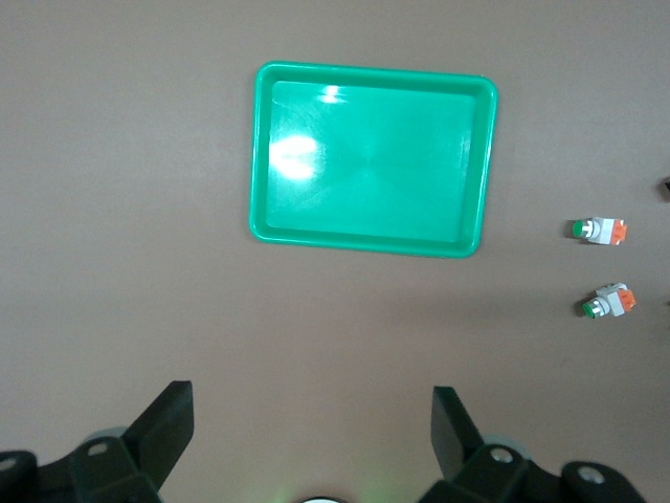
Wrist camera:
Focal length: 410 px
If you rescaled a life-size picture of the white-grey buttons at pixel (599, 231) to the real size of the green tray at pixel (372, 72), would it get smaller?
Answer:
no
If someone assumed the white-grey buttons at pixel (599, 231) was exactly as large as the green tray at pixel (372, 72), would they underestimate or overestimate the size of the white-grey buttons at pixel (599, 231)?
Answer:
overestimate
